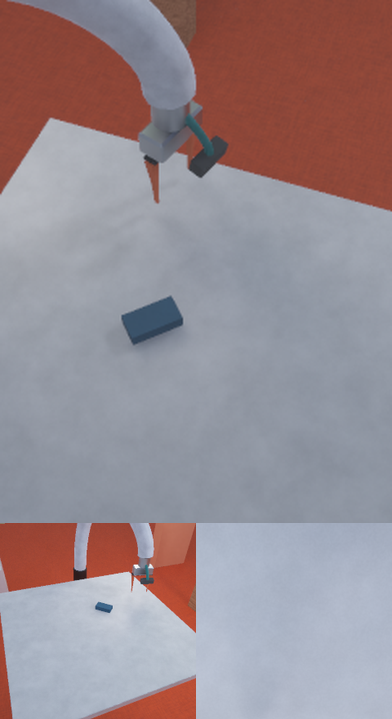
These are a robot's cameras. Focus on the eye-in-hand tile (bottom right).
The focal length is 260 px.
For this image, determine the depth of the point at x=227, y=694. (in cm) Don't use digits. Eleven centimetres
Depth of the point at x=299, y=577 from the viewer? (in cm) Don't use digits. Eleven centimetres
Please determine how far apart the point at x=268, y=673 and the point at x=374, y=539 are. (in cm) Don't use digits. Seven centimetres
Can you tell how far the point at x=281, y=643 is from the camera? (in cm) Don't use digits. Eleven centimetres
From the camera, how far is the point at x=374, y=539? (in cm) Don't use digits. Eleven centimetres
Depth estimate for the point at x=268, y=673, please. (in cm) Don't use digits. Eleven centimetres
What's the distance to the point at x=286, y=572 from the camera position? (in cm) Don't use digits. Eleven centimetres
